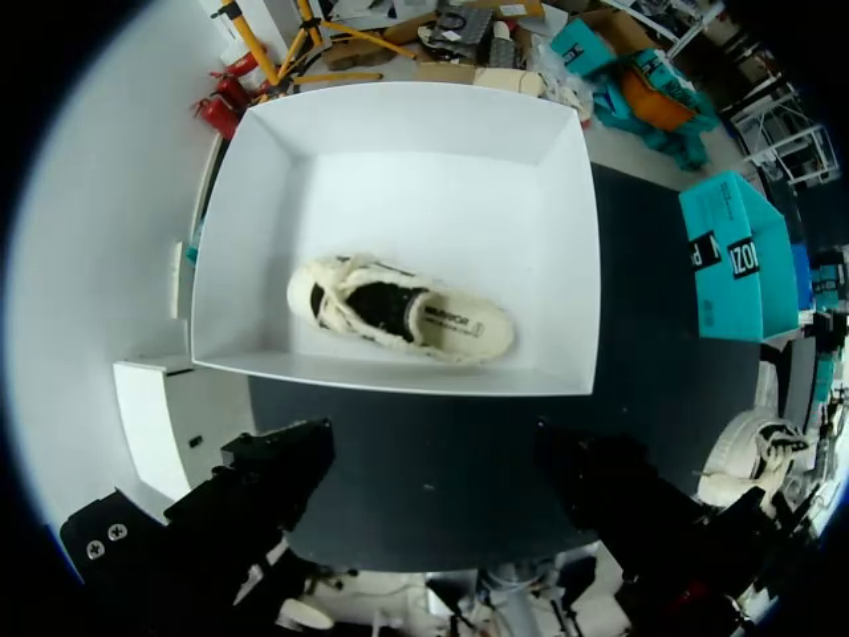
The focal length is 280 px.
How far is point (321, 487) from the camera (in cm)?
34.5
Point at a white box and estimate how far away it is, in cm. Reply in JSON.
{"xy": [460, 185], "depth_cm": 34.2}
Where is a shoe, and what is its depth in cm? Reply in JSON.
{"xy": [361, 297], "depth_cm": 28.8}
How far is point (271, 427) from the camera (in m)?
0.344
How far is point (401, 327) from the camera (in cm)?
27.2
